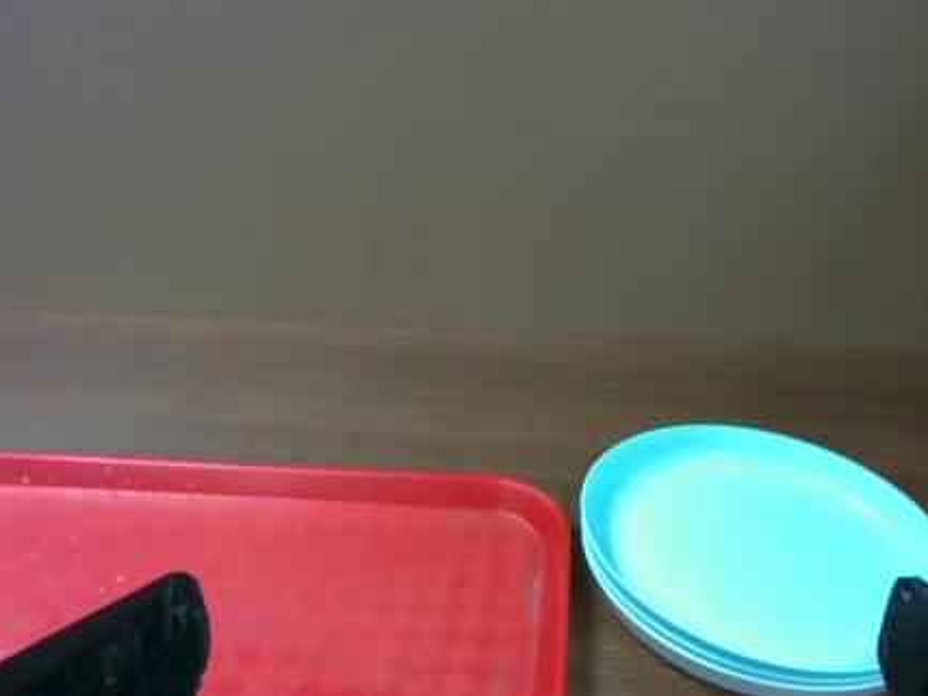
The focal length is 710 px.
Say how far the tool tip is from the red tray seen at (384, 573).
around 27.8 cm

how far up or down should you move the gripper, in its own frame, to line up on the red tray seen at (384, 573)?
17.6 cm down

